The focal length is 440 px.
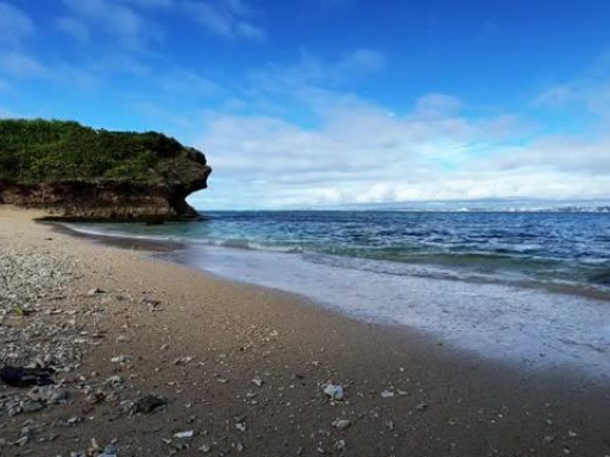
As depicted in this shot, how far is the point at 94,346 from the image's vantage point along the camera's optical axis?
5.63 m

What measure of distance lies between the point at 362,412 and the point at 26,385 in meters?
3.14

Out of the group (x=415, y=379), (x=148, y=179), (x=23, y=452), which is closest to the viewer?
(x=23, y=452)

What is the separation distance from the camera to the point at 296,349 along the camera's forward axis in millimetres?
5897

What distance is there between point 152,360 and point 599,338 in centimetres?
649

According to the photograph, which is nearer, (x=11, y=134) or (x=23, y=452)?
(x=23, y=452)

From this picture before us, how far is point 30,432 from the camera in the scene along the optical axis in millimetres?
3562

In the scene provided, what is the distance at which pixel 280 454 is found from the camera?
3395 mm

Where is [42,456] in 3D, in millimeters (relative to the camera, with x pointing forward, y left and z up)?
(3255, 1837, -1606)

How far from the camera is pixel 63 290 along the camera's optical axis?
28.8 ft

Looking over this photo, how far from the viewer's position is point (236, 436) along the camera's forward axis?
3625 mm

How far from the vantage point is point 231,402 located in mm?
4213

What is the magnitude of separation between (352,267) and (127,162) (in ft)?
125

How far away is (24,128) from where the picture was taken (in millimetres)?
53483

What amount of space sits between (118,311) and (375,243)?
56.8 ft

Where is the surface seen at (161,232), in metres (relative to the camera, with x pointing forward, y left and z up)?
(32.21, 10.12, -0.26)

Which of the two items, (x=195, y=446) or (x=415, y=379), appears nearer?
(x=195, y=446)

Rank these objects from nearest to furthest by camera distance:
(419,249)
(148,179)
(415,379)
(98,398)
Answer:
(98,398), (415,379), (419,249), (148,179)

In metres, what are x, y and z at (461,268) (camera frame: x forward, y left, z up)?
(14.12, -5.13, -1.32)

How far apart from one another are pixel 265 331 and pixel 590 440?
4.33 meters

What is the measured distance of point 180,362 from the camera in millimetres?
5243

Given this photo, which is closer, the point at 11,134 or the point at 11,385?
the point at 11,385

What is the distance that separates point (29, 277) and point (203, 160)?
4505 centimetres
